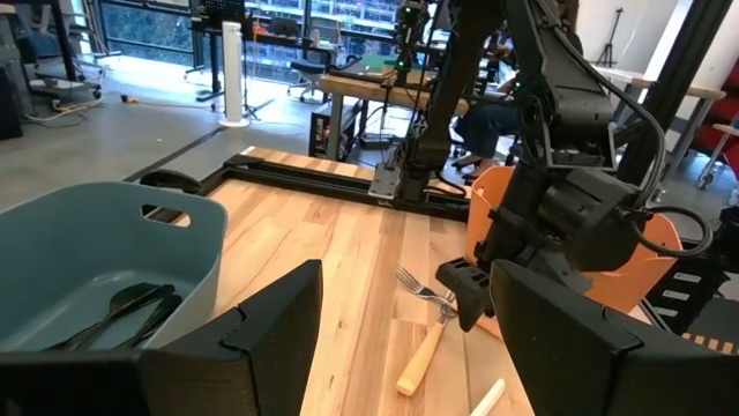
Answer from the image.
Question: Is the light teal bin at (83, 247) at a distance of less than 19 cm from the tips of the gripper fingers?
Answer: nope

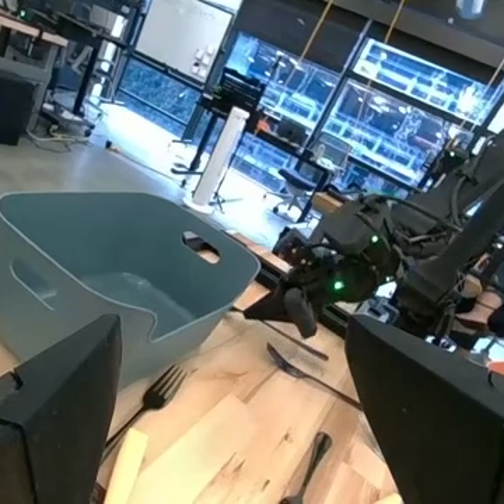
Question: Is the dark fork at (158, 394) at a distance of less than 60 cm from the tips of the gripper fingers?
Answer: yep

